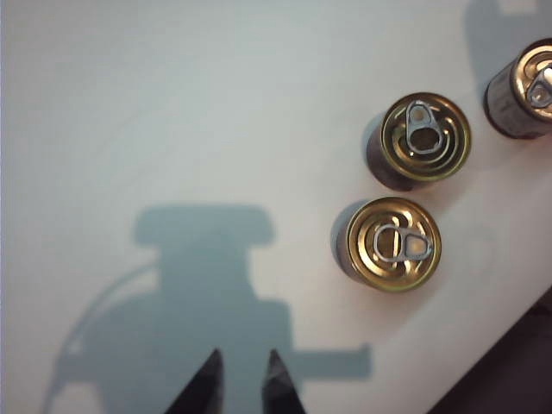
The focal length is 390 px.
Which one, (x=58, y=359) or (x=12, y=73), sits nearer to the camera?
(x=58, y=359)

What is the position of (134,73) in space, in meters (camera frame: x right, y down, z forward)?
(-0.102, -0.091, 0.268)

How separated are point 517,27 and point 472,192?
128 millimetres

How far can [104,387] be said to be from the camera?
0.781 feet

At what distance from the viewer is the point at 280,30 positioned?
0.28 metres

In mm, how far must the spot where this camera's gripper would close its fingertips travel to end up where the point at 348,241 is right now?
135

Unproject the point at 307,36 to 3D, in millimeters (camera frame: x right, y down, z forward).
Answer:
(17, -120, 275)

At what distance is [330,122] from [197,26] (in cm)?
11.5

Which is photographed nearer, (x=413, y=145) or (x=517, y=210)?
(x=413, y=145)

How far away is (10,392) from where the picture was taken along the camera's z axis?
236 millimetres

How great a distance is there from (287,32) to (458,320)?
0.735 feet

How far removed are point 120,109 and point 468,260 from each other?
9.87 inches

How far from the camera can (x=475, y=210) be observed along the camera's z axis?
261mm

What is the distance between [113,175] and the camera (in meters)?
0.26

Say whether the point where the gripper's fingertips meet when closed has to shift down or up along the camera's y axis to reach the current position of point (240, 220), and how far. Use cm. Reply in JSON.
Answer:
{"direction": "up", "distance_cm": 3.0}

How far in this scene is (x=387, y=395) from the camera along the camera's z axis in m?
0.24

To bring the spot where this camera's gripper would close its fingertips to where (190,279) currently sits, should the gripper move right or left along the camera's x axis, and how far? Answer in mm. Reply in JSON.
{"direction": "left", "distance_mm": 50}

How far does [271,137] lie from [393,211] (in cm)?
9.6

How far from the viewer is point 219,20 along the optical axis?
0.28 meters

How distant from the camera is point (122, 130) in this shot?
262 millimetres

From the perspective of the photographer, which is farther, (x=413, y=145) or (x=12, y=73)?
(x=12, y=73)

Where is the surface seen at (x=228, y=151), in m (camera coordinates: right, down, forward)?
(-0.037, -0.038, 0.262)

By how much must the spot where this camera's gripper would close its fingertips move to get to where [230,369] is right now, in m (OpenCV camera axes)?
(-0.023, 0.061, 0.147)

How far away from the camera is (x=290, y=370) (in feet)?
0.80

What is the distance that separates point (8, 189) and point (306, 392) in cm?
23.0
